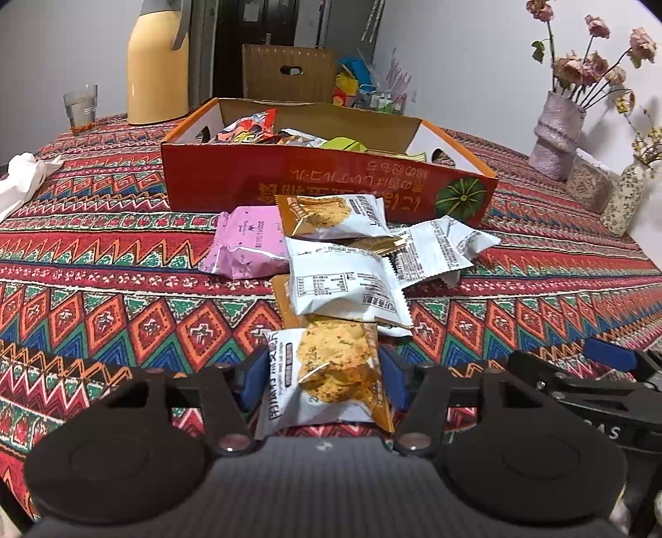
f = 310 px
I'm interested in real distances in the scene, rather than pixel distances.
Question: I want to know how far point (367, 267) is from point (153, 97).
Answer: 23 inches

Question: Quick sanity check: point (168, 234) more than 20 inches out from the camera?
Answer: No

Question: How far into the scene is point (341, 118), counting from the camera?
Answer: 17 inches

Question: How far apart, point to point, are point (513, 90) and point (341, 118)?
Answer: 39 inches

Question: Ranking point (367, 267) and point (513, 90) by distance from the camera, which comes out farther?
Answer: Point (513, 90)

